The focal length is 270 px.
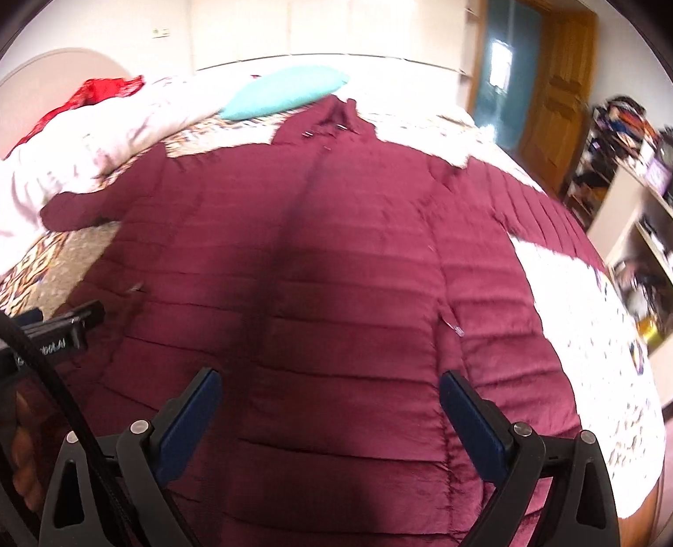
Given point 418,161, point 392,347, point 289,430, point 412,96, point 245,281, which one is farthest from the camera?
point 412,96

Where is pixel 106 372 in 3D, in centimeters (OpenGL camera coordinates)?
(-17.6, -7.2, -13.9)

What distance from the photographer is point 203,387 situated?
0.083 metres

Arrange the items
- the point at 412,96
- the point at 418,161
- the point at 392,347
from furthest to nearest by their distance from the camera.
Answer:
1. the point at 412,96
2. the point at 418,161
3. the point at 392,347

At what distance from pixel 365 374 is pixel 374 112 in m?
0.785

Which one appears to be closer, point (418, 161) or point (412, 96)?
point (418, 161)

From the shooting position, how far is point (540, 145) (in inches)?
76.95

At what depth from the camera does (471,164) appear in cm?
34.9

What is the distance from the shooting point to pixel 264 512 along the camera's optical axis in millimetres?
97

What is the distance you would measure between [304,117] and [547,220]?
44.4 cm

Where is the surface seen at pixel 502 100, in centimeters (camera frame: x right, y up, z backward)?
(185.4, 197.6, -212.1)

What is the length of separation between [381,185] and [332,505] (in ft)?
1.053

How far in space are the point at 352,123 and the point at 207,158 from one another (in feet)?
0.805

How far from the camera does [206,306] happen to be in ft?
0.629

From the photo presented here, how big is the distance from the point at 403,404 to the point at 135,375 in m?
0.186

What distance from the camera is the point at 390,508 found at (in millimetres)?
99

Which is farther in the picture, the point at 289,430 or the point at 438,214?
the point at 438,214

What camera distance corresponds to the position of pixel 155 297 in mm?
192

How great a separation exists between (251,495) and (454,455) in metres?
0.116

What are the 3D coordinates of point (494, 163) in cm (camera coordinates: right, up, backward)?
(34.3, 24.4, -47.9)

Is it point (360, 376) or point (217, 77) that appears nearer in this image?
point (360, 376)

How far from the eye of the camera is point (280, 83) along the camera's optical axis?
677mm

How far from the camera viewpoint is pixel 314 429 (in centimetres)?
13.4
